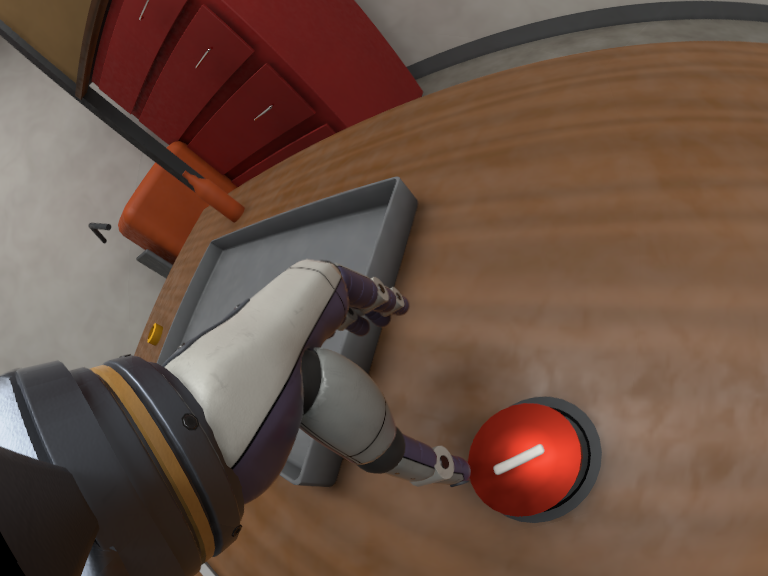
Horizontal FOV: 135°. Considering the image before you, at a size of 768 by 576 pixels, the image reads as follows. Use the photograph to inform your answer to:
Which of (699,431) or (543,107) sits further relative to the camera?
(543,107)

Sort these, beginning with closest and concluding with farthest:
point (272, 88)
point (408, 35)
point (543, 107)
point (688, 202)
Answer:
point (688, 202) < point (543, 107) < point (272, 88) < point (408, 35)

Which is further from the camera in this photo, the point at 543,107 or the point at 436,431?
the point at 543,107

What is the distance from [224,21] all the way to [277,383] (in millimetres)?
2091

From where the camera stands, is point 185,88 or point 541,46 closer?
point 185,88

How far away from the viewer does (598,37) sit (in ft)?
5.485

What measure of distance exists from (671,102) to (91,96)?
174.5 cm

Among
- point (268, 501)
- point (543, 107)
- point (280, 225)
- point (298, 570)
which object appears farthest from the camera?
point (280, 225)

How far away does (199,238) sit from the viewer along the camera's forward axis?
1.064 metres

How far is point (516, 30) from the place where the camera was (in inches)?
82.21

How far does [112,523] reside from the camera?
0.028 metres

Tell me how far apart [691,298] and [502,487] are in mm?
205

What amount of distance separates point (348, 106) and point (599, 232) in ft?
6.640

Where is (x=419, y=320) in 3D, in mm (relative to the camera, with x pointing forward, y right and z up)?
(326, 36, -33)

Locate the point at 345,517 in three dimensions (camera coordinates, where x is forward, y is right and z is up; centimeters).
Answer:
(25.8, -3.7, -22.1)

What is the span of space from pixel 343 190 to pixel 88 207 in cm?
353.9

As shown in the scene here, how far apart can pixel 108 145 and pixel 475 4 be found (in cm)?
393.8

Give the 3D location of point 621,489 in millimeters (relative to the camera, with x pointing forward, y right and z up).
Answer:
(150, 163, -138)

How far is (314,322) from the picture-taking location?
0.352 ft

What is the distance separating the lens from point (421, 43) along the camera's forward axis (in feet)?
8.256

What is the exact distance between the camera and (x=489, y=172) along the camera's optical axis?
0.368 meters

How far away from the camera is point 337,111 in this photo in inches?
70.89

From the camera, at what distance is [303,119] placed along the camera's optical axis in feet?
5.983
